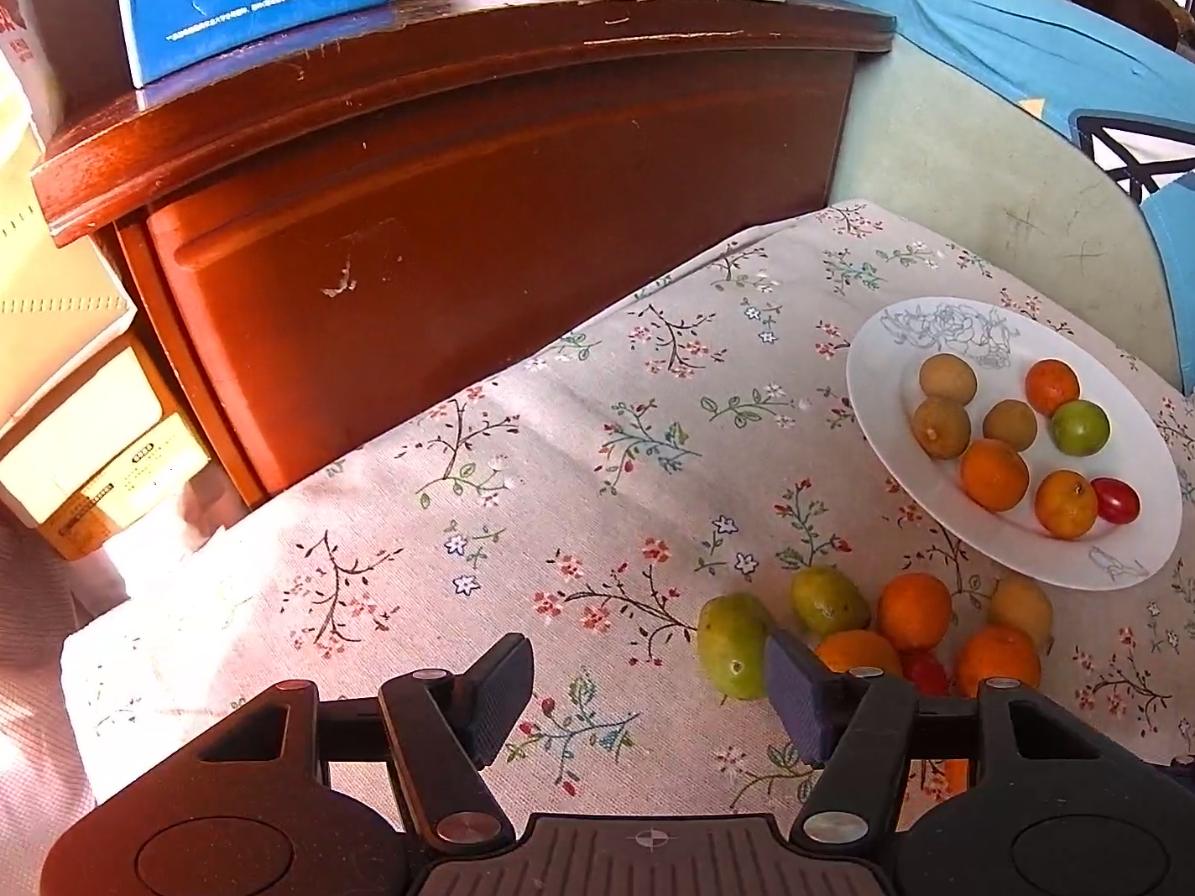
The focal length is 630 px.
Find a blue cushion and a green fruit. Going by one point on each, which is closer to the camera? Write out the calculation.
Blue cushion: pixel (1072, 83), depth ≈ 26.8 cm
Green fruit: pixel (732, 644), depth ≈ 19.0 cm
Comparison: 19.0 < 26.8
Answer: green fruit
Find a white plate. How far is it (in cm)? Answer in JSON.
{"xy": [1157, 519], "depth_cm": 24.2}
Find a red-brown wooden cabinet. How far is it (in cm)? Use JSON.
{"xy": [484, 208], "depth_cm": 24.1}
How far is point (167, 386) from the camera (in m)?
0.280
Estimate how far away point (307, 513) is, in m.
0.232
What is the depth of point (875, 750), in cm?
7.6
